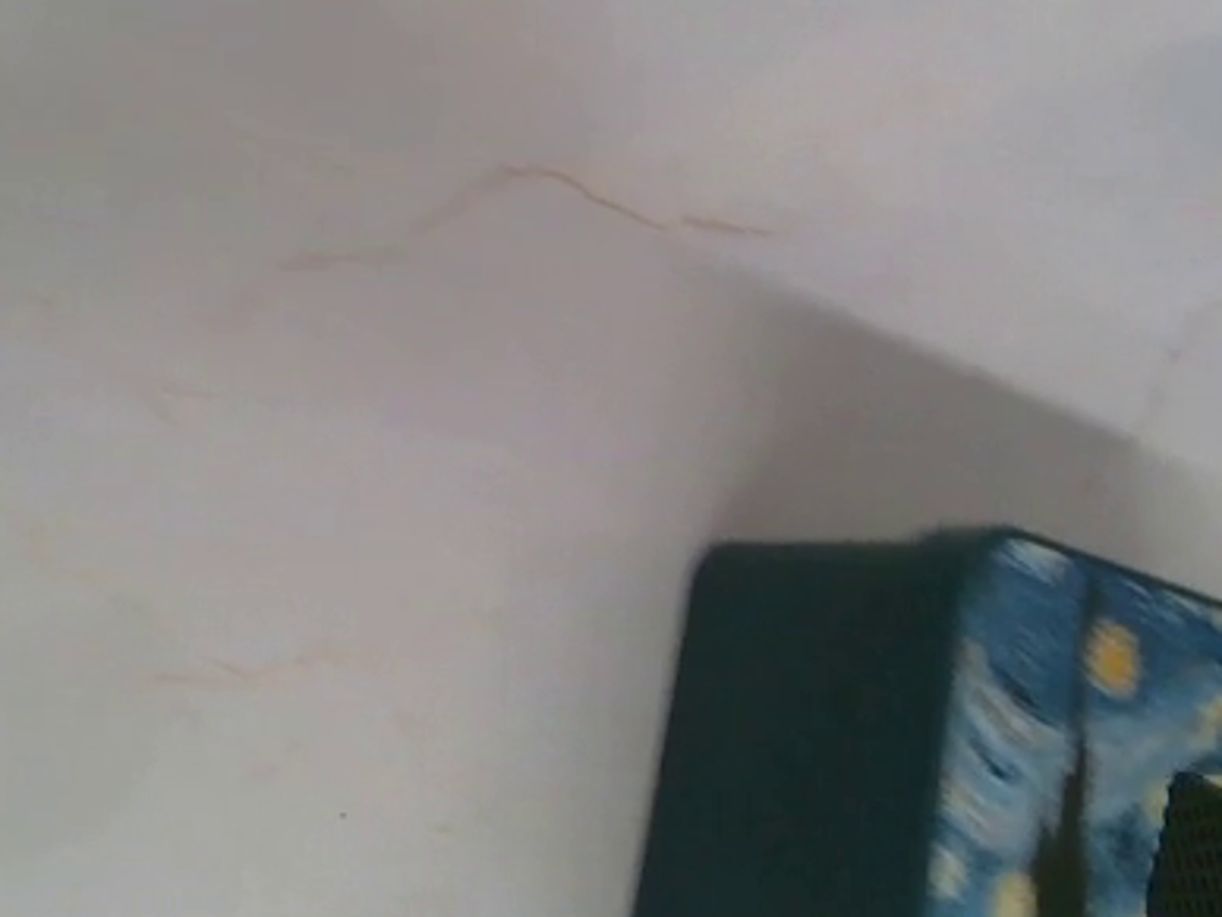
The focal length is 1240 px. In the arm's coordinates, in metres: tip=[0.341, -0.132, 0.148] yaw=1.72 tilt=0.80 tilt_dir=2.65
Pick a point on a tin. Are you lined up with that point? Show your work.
Tin: at (889, 890)
Going straight down, the gripper lands at: (118, 711)
Offset right in the image: about 0.103 m
Offset up in the image: about -0.029 m
Image right, in the arm's axes = (cos(yaw), sin(yaw)) = (cos(1.72), sin(1.72)) = (-0.149, 0.989)
Image up, in the arm's axes = (-sin(yaw), cos(yaw)) = (-0.989, -0.149)
Move = offset right * image right + offset up * image up = 0.103 * (-0.149, 0.989) + (-0.029) * (-0.989, -0.149) = (0.013, 0.106) m
Goal = tip + move = (0.341, -0.132) + (0.013, 0.106) = (0.354, -0.026) m
Distance to move = sqrt(0.013^2 + 0.106^2) = 0.107 m
Lined up (within 0.02 m)? 0.107 >= 0.02, so no
